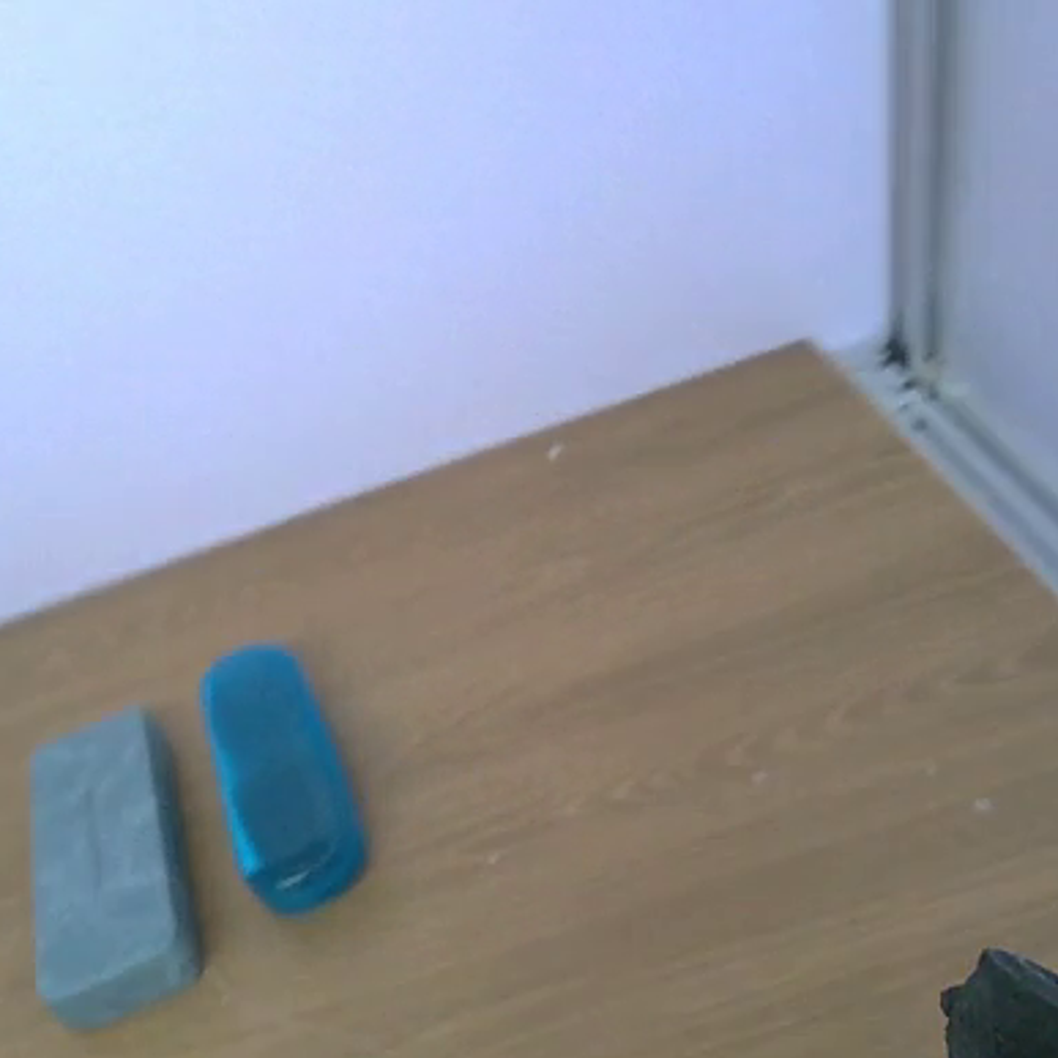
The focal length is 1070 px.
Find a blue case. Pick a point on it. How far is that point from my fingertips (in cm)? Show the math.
Where the fingertips would meet: at (439, 1028), depth ~ 9.6 cm
Blue case: at (280, 772), depth ~ 49.0 cm
Forward = object depth - fingertip depth = 49.0 - 9.6 = 39.4 cm
Right of the fingertips ~ -7.1 cm
Down from the fingertips ~ 1.8 cm
Distance = sqrt(forward**2 + right**2 + down**2) = sqrt(39.4**2 + (-7.1)**2 + 1.8**2) = 40.1 cm
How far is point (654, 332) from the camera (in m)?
0.656
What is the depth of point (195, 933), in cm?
47.5
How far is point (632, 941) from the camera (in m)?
0.426
